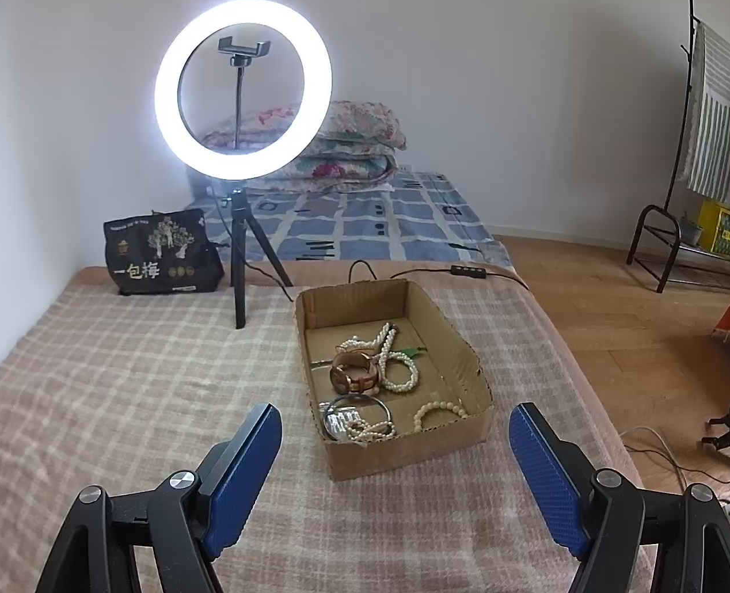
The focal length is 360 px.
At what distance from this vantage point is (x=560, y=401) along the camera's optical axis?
360 mm

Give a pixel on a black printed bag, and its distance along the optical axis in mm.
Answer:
[160,258], 562 mm

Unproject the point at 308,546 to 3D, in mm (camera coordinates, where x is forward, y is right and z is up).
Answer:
(239, -51, -205)

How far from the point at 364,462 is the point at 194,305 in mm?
414

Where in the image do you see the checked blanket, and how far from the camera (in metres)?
(114, 390), 0.377 metres

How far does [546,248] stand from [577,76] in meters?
0.95

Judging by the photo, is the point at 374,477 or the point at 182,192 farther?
the point at 182,192

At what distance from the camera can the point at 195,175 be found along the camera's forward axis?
1166 mm

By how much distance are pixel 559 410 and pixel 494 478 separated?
12.6 cm

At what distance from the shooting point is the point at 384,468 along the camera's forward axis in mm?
302

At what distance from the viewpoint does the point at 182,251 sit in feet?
1.84

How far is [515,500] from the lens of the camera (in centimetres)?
26.8

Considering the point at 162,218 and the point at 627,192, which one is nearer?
the point at 162,218

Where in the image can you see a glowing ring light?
(243,89)

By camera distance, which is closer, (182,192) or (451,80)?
(182,192)

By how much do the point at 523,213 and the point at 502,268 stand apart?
4.037 feet

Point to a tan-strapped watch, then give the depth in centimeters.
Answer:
[353, 376], 41.7 centimeters

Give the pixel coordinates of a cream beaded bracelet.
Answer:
[440,410]

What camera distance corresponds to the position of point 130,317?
1.707ft

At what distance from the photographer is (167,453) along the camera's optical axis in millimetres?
308

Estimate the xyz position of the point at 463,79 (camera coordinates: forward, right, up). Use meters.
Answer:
(1.385, 0.435, 1.022)

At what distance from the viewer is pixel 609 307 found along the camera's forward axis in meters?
1.18
